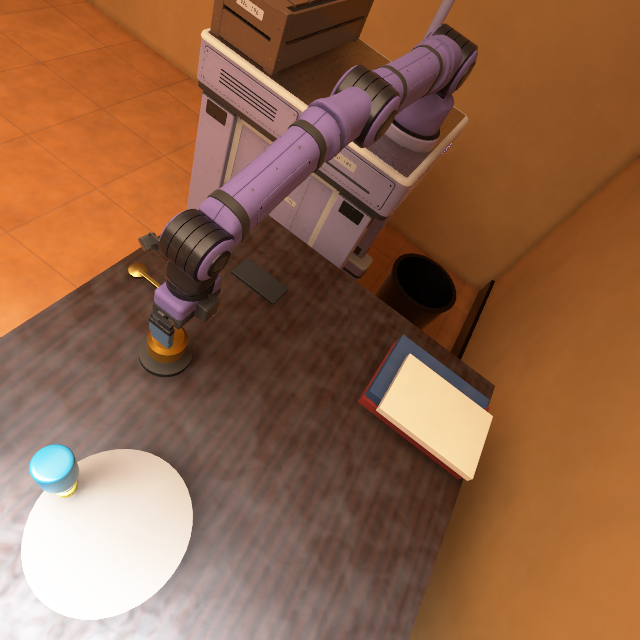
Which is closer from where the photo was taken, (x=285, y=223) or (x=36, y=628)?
(x=36, y=628)

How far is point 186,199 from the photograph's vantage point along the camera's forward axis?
80.79 inches

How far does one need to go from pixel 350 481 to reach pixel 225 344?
0.356 meters

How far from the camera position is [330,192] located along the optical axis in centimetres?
123.3

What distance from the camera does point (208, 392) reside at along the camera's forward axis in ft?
2.525

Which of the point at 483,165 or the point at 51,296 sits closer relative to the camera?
the point at 51,296

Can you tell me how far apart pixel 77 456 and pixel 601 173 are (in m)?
2.152

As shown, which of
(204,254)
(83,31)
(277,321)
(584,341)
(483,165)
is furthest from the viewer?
(83,31)

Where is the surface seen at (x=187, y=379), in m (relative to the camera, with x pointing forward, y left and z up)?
(0.769, 0.244, -0.109)

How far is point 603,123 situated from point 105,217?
6.989 ft

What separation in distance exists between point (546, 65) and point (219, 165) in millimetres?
1385

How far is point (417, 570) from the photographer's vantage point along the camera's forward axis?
73.4 cm

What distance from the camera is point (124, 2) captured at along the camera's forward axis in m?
2.508

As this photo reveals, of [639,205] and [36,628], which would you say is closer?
[36,628]

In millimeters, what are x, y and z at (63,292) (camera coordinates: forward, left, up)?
(1585, 973, 104)

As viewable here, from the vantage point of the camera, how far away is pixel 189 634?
22.80 inches

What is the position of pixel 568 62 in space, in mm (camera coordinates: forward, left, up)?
(1645, -978, 1014)

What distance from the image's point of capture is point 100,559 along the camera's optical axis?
52.4cm

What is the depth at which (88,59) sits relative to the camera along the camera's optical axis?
92.32 inches

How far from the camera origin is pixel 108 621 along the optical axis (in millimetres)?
557

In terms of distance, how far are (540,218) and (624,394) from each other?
1.446 meters

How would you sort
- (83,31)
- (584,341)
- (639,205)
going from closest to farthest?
(584,341) < (639,205) < (83,31)

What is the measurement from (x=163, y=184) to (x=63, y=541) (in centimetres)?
185.1
